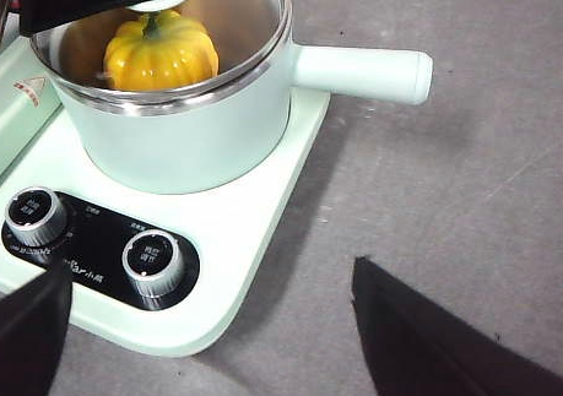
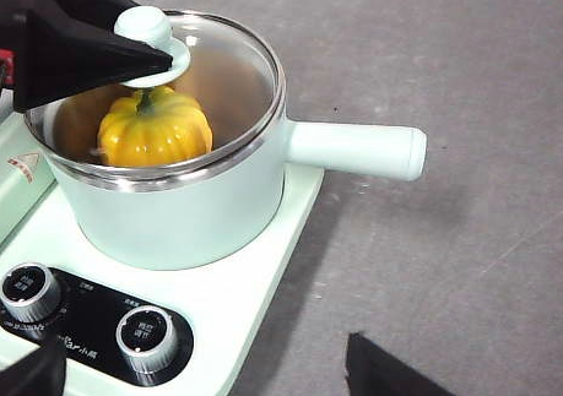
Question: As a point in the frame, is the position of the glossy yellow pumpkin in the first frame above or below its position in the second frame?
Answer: above

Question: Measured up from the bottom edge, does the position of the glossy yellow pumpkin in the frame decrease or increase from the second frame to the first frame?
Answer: increase

